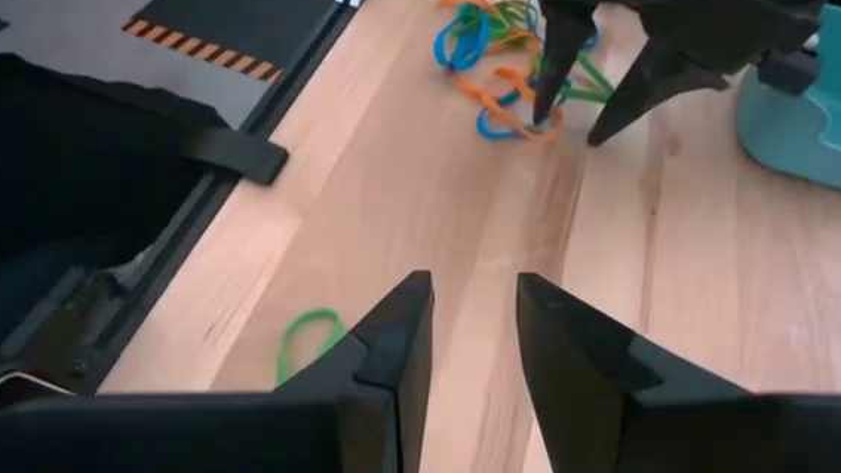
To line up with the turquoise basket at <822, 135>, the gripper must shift right.
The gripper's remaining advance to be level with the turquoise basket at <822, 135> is 169 millimetres.
